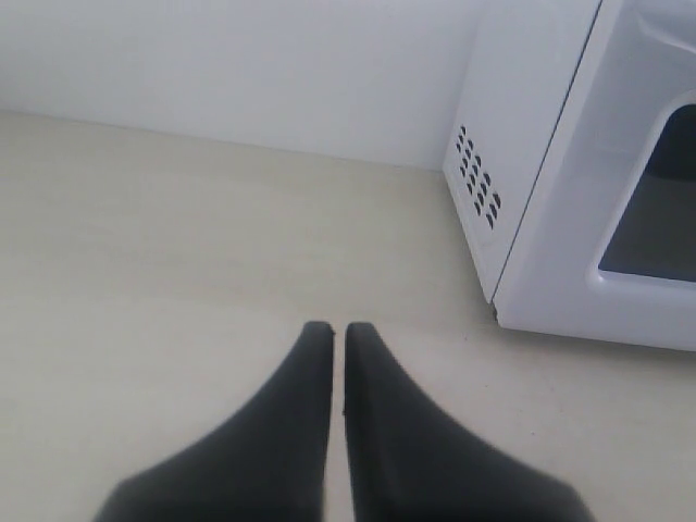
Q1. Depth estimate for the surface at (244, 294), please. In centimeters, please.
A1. Roughly 44.4 centimeters.

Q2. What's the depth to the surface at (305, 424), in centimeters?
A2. Roughly 7.3 centimeters.

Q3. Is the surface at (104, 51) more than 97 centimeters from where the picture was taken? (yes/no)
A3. No.

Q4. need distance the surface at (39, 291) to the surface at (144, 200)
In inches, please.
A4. Roughly 6.6 inches.

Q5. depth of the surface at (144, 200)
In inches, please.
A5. Roughly 22.3 inches.

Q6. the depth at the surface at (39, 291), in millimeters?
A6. Roughly 422 millimeters.

